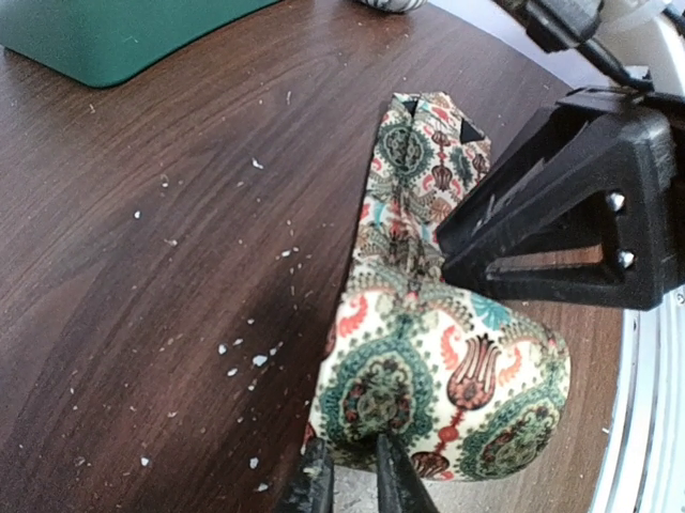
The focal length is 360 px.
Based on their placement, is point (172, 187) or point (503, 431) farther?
point (172, 187)

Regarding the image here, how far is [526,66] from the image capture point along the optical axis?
13.94 inches

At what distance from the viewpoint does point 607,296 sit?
0.332ft

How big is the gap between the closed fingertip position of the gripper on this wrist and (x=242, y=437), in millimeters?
50

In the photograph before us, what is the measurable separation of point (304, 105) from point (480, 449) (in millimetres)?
209

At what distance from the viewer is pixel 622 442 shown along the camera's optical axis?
153 millimetres

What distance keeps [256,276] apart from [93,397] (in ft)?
0.28

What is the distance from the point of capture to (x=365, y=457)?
0.08 m

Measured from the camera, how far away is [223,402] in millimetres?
123

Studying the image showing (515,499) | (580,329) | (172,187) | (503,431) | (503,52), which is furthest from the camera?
(503,52)

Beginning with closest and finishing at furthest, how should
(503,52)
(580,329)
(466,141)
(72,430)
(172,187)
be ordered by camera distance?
(72,430) < (172,187) < (580,329) < (466,141) < (503,52)

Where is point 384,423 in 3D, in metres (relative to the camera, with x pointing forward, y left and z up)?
(0.078, -0.007, -0.036)

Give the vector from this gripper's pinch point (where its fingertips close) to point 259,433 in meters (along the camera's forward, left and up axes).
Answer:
(0.028, 0.036, -0.010)

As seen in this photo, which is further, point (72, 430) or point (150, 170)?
point (150, 170)

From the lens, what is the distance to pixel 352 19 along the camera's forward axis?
295 mm

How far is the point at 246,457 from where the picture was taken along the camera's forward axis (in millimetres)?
116

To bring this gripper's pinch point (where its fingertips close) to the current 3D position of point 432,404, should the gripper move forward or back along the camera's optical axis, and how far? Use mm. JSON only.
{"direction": "back", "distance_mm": 18}

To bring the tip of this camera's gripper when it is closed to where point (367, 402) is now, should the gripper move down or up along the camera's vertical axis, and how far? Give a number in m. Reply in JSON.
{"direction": "up", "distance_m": 0.021}

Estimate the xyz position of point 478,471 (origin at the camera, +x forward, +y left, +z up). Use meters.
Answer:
(0.078, -0.032, -0.053)

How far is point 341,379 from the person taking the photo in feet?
0.26

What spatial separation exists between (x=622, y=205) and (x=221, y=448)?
157 mm

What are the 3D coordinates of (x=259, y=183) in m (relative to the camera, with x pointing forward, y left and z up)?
(0.174, 0.047, 0.042)

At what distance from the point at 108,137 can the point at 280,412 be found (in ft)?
0.58

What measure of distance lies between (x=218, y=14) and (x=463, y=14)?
0.33m

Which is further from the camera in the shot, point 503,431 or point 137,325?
point 137,325

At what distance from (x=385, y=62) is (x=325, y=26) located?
0.07 meters

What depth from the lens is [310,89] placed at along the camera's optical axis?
22.1cm
